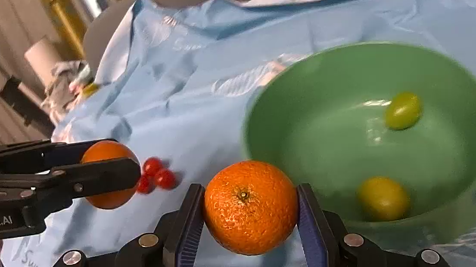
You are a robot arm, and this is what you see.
### Of the two ends of the x-interval covering the green fruit @ (403,111) and the smaller orange @ (250,200), which, right or left, is set by the green fruit @ (403,111)?
right

### To slide the green bowl @ (317,123) to the nearest side edge of the photo, which way should it move, left or right?
right

### If an editor dragged the two together until they overlapped, respecting occlusion by depth, which of the smaller orange @ (250,200) or the green fruit @ (403,111) would stay fully visible?
the smaller orange

### Is `depth(the green fruit @ (403,111)) - depth(the smaller orange @ (250,200))` negative or positive?
positive

### Which way would a fan aimed from the green fruit @ (403,111) at the smaller orange @ (250,200) push the air, right or left as seen by the camera?
left

